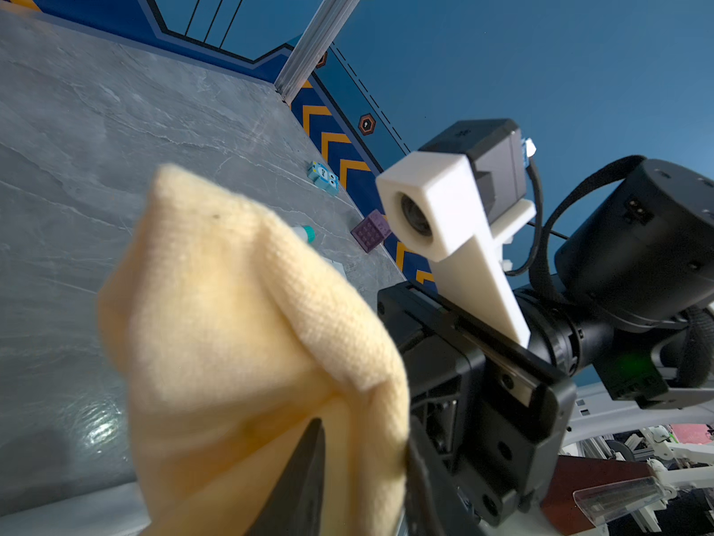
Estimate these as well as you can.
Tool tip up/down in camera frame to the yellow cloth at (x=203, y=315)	Up
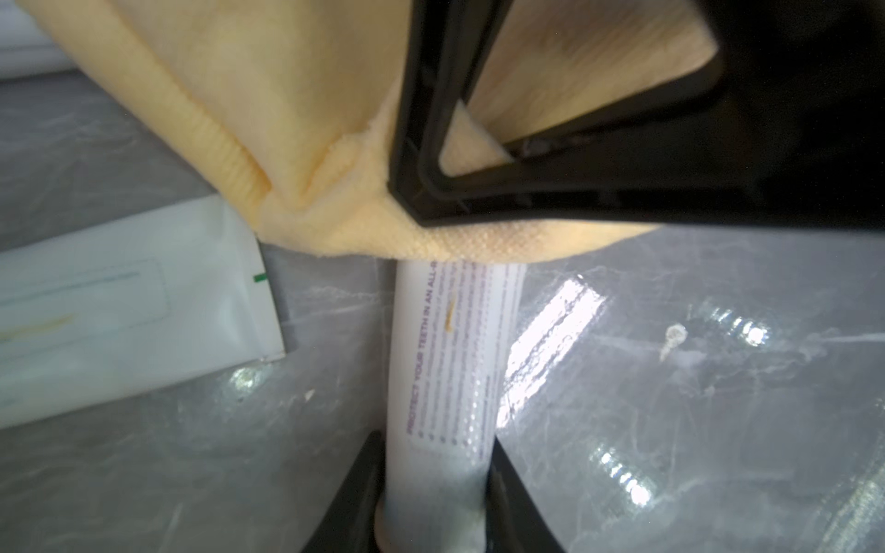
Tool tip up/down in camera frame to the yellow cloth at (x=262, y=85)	Up
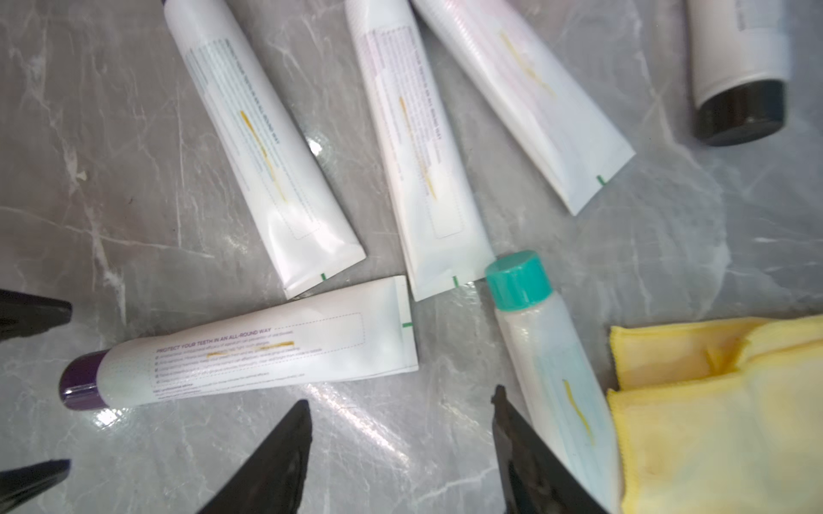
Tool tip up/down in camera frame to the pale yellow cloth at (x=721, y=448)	Down
